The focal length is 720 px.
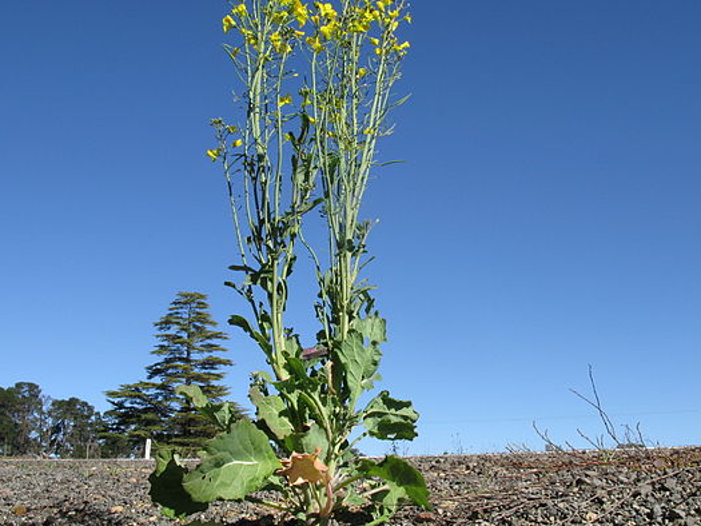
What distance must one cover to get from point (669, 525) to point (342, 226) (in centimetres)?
215

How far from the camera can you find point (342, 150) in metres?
4.10

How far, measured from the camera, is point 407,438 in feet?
11.4

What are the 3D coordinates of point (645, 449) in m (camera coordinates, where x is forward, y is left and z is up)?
(4.56, -1.88, -1.19)

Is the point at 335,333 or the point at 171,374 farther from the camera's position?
the point at 171,374

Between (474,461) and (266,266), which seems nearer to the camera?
(266,266)

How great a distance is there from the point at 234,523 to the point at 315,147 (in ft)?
6.99

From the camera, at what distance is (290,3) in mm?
4589

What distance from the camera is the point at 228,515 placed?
424 cm

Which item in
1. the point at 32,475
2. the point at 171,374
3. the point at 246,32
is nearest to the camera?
the point at 246,32

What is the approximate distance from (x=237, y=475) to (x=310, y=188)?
5.55ft

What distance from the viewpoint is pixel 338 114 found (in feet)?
14.2

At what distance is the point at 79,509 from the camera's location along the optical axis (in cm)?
476

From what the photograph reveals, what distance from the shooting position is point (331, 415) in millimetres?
3411

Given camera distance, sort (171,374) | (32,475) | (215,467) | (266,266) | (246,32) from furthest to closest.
1. (171,374)
2. (32,475)
3. (246,32)
4. (266,266)
5. (215,467)

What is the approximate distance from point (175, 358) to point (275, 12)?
23920 millimetres

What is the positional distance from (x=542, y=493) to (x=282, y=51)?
9.84 ft

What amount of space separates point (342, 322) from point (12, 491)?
350 cm

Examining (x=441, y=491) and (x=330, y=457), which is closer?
(x=330, y=457)

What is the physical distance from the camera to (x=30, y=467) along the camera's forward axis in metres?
7.90

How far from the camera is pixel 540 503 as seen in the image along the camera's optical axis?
362 cm

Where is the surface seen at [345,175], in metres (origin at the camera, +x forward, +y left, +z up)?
(4.04, 0.03, 0.49)

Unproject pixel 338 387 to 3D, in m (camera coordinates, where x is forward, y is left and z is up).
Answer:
(3.54, 0.06, -0.61)
